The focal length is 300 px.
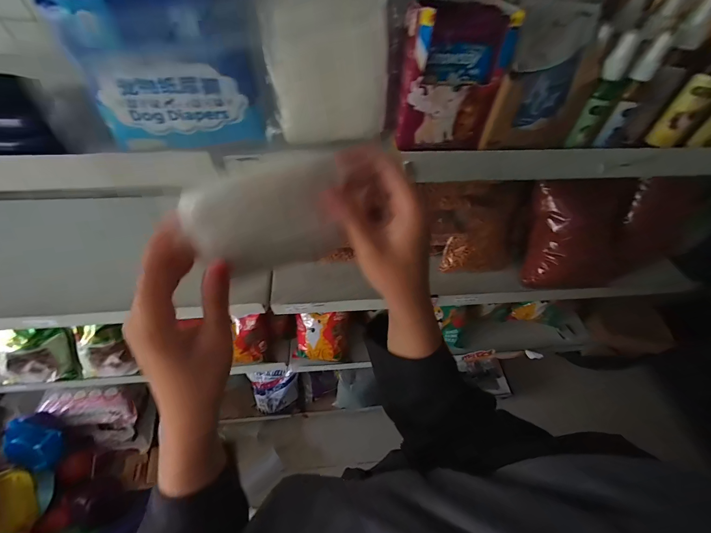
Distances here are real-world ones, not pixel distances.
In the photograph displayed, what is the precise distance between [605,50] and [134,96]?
44.6cm

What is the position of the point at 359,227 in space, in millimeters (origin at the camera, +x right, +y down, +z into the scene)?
(3, -28, 219)

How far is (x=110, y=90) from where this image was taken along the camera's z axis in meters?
0.27

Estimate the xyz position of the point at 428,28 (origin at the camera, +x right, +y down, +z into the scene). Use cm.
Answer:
(6.0, -19.6, 24.7)

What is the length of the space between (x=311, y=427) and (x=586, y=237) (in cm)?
121.2

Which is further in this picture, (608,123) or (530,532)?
(608,123)

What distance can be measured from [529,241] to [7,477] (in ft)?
4.88

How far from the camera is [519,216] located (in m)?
0.57

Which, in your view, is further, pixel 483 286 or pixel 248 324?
pixel 248 324

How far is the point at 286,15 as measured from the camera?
10.45 inches

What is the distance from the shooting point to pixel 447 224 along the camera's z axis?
0.55 metres

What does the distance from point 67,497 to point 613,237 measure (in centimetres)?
159.6

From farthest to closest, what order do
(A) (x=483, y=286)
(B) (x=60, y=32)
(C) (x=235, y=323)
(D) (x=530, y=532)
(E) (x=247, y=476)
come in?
(E) (x=247, y=476)
(C) (x=235, y=323)
(A) (x=483, y=286)
(B) (x=60, y=32)
(D) (x=530, y=532)

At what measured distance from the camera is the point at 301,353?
2.523 ft

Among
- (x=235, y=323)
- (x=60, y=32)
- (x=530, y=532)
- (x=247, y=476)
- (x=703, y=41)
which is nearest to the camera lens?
(x=530, y=532)

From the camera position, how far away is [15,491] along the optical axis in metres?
0.83

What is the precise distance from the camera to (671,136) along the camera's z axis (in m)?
0.33

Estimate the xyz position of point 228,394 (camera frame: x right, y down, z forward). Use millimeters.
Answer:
(-556, 563, 1314)

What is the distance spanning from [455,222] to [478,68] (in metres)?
0.29

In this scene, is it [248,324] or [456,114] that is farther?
[248,324]

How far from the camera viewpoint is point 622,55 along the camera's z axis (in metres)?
0.28

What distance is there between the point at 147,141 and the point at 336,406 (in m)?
1.16

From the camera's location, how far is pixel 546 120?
31.5 cm
